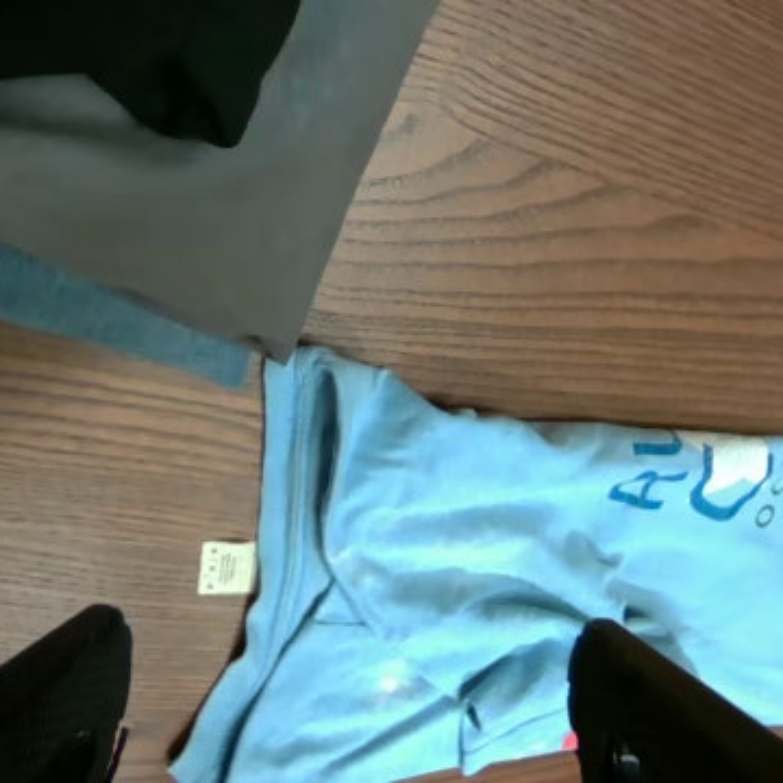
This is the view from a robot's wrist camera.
[request] What's the distance to the black garment at <175, 55> from the camera position?
1: 15 centimeters
2: 1 centimeter
3: 7 centimeters
4: 3 centimeters
[reply] 1
[request] Is the arm lined up on the gray garment at <194, 225>, give or take 4 centimeters?
1: No
2: Yes
[reply] 1
[request] Lateral offset direction of the black garment at <175, 55> relative to the TCP: left or right?
1: left
2: right
[reply] 1
[request] wrist cam: the black garment at <175, 55> above or below the jaws' center line, how far
1: down by 7 centimeters
2: up by 7 centimeters
[reply] 2
[request] What distance along the pointing axis separates the jaws from the gray garment at <194, 225>?
1: 12 centimeters
2: 36 centimeters
3: 21 centimeters
[reply] 1
